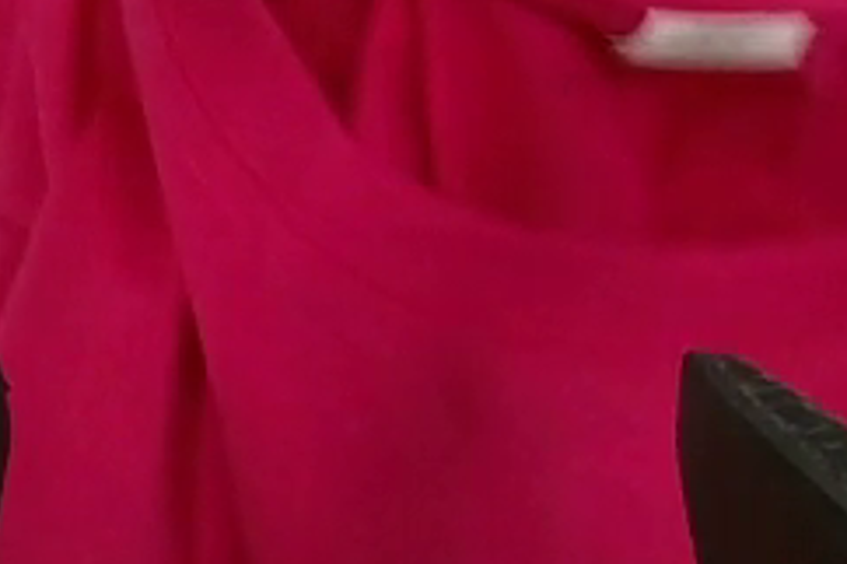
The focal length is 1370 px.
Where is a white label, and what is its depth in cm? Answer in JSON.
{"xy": [673, 36], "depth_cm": 22.7}
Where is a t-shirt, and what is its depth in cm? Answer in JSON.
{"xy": [316, 176], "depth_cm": 22.5}
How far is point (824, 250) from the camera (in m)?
0.223
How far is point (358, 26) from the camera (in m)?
0.239
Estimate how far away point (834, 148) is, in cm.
22.5
